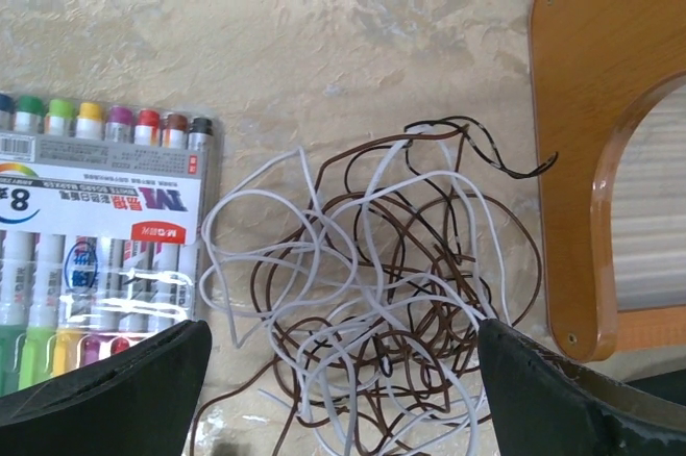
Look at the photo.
How far to go forward till I'm level with the wooden rack at <584, 156>? Measure in centimeters. Tell me briefly. -> The wooden rack at <584, 156>: 8.6 cm.
In order to align with the wooden rack at <584, 156>, should the arm translate left or right? Tell me briefly. -> right
